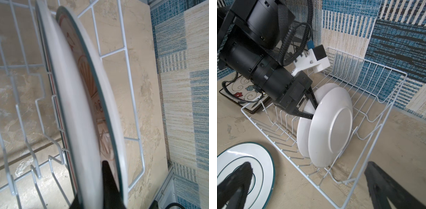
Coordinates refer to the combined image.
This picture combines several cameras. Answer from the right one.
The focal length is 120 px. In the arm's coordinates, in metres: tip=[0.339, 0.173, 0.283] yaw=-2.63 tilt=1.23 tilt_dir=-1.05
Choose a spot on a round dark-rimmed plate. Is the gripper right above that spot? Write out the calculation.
Round dark-rimmed plate: pixel (259, 163)
Going straight down, the gripper lands at: (312, 205)
Gap right in the picture ~ -0.148 m
Gap up in the picture ~ 0.091 m
Picture right, in the arm's axes = (cos(yaw), sin(yaw)) = (cos(-2.63), sin(-2.63)) = (-0.872, -0.490)
Picture up, in the arm's axes = (-sin(yaw), cos(yaw)) = (0.490, -0.872)
Move = gap right * picture right + gap up * picture up = -0.148 * (-0.872, -0.490) + 0.091 * (0.490, -0.872) = (0.174, -0.007) m
New position = tip + move = (0.339, 0.173) + (0.174, -0.007) = (0.513, 0.166) m
Distance to move = sqrt(0.174**2 + (-0.007)**2) = 0.174 m
Lined up (within 0.02 m)? 0.174 >= 0.02, so no
